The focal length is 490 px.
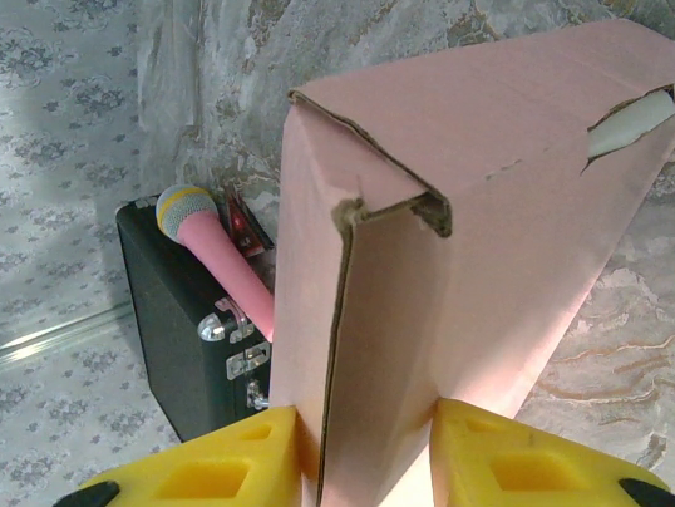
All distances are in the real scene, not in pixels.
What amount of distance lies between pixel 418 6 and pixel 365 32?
37 mm

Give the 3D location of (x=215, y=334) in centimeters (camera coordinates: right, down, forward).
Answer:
(-9.5, 6.3, 38.8)

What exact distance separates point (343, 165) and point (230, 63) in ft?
1.066

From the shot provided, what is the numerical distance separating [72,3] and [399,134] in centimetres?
49.3

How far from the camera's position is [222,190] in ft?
1.420

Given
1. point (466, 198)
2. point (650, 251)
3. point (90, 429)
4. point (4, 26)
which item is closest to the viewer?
point (466, 198)

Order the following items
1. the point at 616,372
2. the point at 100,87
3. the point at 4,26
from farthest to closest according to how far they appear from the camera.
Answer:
the point at 100,87, the point at 4,26, the point at 616,372

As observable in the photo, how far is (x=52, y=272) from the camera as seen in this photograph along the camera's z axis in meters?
0.711

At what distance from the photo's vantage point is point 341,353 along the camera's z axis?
6.7cm

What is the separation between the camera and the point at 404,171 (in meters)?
0.062

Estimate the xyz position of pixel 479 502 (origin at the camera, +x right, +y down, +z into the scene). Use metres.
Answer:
(0.017, 0.031, 0.059)

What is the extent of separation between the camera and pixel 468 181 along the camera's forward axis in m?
0.061

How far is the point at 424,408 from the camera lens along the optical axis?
8.7 centimetres

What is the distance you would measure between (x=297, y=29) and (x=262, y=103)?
6.8 cm

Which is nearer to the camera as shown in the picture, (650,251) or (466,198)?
(466,198)

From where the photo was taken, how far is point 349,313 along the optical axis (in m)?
0.063

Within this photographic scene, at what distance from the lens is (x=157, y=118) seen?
20.04 inches

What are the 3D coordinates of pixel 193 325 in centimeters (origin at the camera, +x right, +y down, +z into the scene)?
(-11.3, 5.7, 39.6)

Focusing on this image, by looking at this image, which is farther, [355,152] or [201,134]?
[201,134]

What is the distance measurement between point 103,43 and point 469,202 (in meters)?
0.529

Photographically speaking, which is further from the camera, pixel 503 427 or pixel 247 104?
pixel 247 104

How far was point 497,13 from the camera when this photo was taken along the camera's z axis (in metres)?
0.178

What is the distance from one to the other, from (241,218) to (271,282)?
5.8cm
